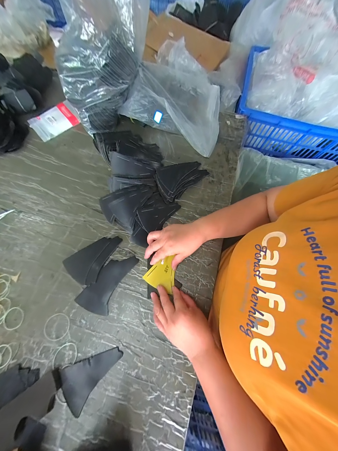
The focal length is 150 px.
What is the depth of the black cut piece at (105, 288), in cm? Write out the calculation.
Edges: (133, 256), (99, 315)
Physical span: about 17.0 cm
Apparent span = sqrt((133 - 99)^2 + (315 - 256)^2) = 68 px
Distance = focal length * physical span / apparent span = 150 * 17.0 / 68 = 37.5 cm
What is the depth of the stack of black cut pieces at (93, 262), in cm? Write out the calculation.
Edges: (67, 272), (122, 239)
Physical span: about 16.7 cm
Apparent span = sqrt((122 - 67)^2 + (272 - 239)^2) = 64 px
Distance = focal length * physical span / apparent span = 150 * 16.7 / 64 = 39.1 cm
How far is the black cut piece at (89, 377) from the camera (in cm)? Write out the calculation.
Edges: (118, 347), (71, 413)
Physical span: about 16.5 cm
Apparent span = sqrt((118 - 71)^2 + (413 - 347)^2) = 81 px
Distance = focal length * physical span / apparent span = 150 * 16.5 / 81 = 30.6 cm
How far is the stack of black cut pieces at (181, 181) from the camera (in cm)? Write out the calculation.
Edges: (161, 194), (200, 162)
Physical span: about 15.4 cm
Apparent span = sqrt((200 - 161)^2 + (194 - 162)^2) = 50 px
Distance = focal length * physical span / apparent span = 150 * 15.4 / 50 = 46.2 cm
